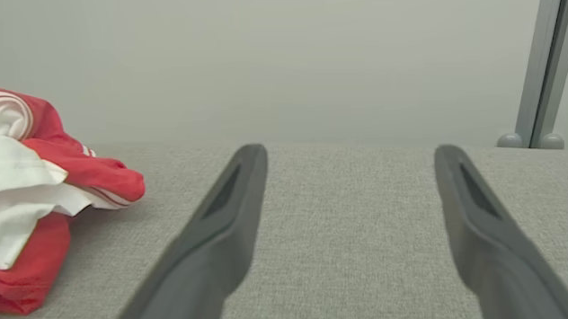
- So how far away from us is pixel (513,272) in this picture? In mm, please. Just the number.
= 67
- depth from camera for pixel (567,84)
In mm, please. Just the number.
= 621
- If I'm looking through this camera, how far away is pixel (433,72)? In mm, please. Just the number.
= 658
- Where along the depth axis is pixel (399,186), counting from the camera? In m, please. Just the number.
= 0.360
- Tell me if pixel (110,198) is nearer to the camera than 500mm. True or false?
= true
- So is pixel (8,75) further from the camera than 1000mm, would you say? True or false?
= false
